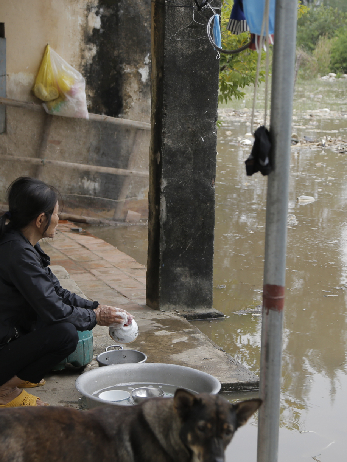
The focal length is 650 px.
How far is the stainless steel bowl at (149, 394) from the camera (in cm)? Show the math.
Edge pixels: (131, 398), (162, 389)
Actual size ≈ 16.3 cm
Apparent size = √((162 − 131)² + (398 − 389)²) = 32 px
Distance from the camera = focal length × actual size ÷ apparent size = 650 × 16.3 ÷ 32 = 331.1 cm
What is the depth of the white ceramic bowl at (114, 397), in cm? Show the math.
Edge pixels: (98, 394), (129, 397)
Actual size ≈ 15.6 cm
Apparent size = √((129 − 98)² + (397 − 394)²) = 31 px
Distance from the camera = focal length × actual size ÷ apparent size = 650 × 15.6 ÷ 31 = 327.1 cm
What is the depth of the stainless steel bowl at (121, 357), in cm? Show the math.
Edge pixels: (96, 360), (146, 355)
Actual size ≈ 29.4 cm
Apparent size = √((146 − 96)² + (360 − 355)²) = 50 px
Distance from the camera = focal length × actual size ÷ apparent size = 650 × 29.4 ÷ 50 = 382.2 cm
